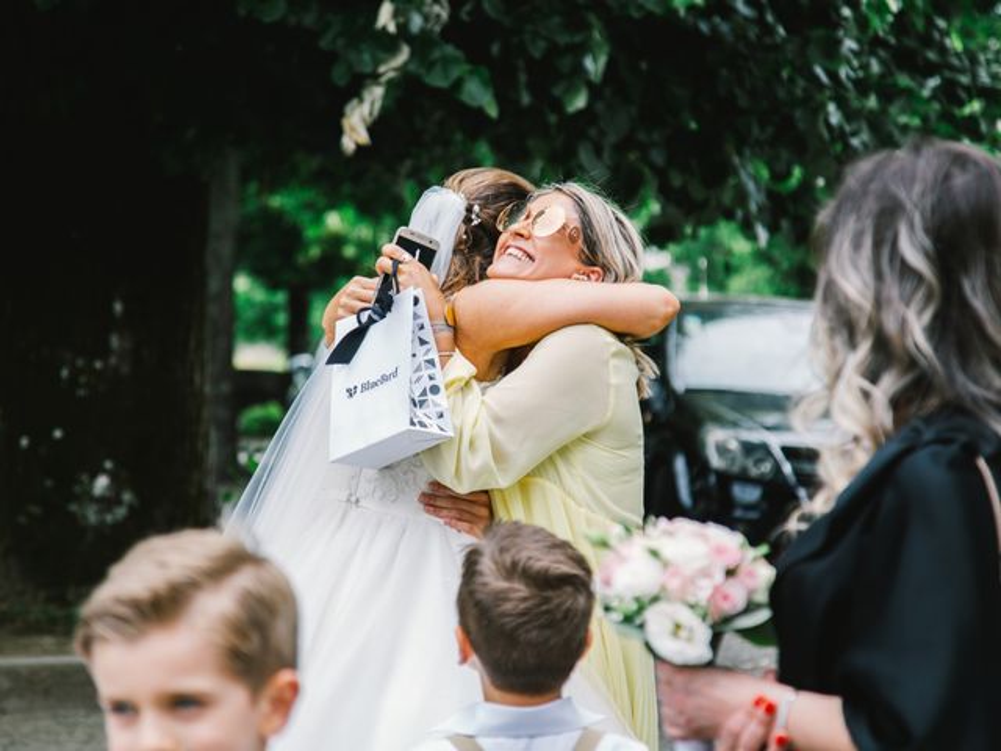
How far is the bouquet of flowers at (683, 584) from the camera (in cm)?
202.0
